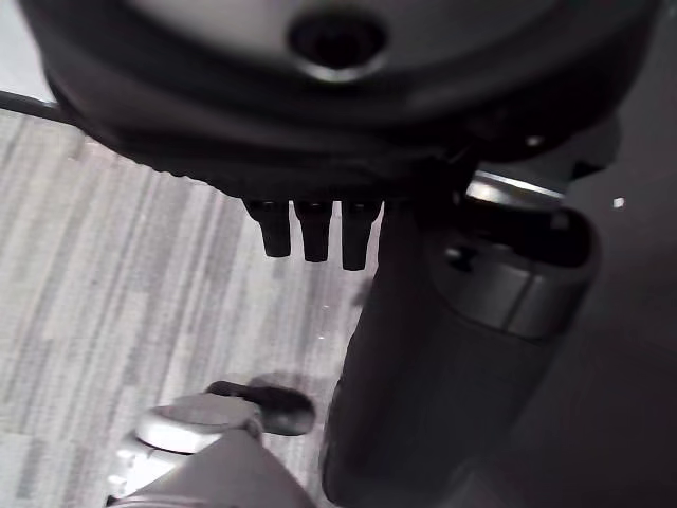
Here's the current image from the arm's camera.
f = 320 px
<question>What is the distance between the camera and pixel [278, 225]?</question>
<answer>I'd estimate 16.8 centimetres.</answer>
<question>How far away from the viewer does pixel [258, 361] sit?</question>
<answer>62.4 centimetres.</answer>
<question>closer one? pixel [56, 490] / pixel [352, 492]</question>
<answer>Closer: pixel [352, 492]</answer>
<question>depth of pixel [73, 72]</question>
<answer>Depth: 6.3 centimetres.</answer>
